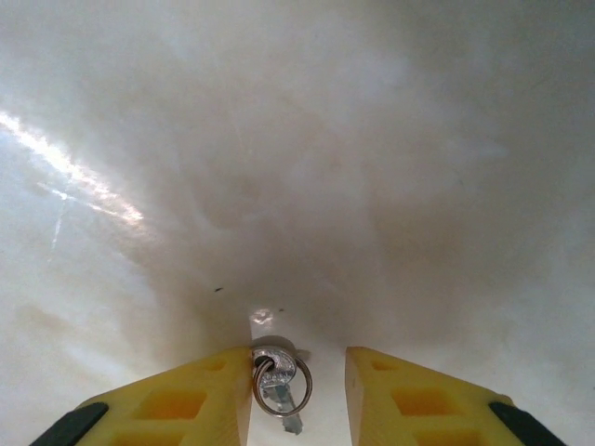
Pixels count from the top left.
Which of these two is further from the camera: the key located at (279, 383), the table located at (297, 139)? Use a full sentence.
Depth comparison of the key located at (279, 383) and the table located at (297, 139): the farther is the key.
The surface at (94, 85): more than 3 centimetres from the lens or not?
Yes.
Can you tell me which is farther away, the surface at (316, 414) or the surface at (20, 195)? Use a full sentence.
Between the surface at (316, 414) and the surface at (20, 195), the greater distance from the camera belongs to the surface at (316, 414).
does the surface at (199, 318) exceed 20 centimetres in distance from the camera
No.
